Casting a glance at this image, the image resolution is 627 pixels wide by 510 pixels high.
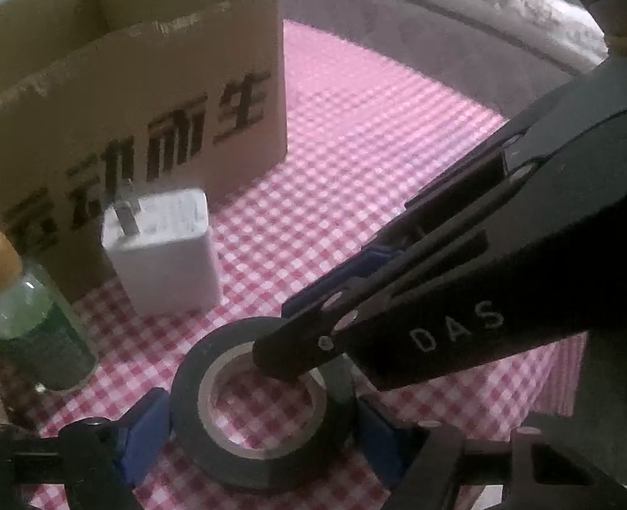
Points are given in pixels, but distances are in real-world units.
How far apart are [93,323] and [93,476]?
5.33 inches

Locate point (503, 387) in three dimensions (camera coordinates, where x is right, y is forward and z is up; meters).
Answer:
(0.083, 0.176, -0.054)

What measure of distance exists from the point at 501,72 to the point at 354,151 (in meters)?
0.396

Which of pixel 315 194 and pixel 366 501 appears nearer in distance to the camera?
pixel 366 501

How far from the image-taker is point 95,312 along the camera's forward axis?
194 millimetres

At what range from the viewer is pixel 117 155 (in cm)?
17.3

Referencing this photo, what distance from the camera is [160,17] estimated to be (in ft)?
0.865

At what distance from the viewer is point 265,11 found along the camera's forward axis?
7.43 inches

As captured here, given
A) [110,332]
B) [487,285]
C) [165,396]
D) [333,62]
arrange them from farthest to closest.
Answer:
[333,62], [110,332], [165,396], [487,285]

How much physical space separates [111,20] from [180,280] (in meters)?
0.263

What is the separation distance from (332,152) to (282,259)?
92 millimetres

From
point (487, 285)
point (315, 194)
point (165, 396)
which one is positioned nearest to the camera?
point (487, 285)

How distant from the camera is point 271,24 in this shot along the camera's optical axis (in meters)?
0.196

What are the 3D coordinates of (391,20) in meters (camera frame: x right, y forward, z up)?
(0.123, 0.606, 0.351)

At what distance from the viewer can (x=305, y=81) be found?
13.25 inches

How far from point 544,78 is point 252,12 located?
1.540 feet

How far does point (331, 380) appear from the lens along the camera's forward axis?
14.8 cm

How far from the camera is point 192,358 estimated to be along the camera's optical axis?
15.8 cm

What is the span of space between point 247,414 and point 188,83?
14.0 cm

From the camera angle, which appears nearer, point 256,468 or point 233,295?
point 256,468

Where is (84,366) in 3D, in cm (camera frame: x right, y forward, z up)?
(-9.4, 16.5, -4.5)

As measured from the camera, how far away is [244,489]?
0.435ft

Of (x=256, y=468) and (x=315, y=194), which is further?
(x=315, y=194)
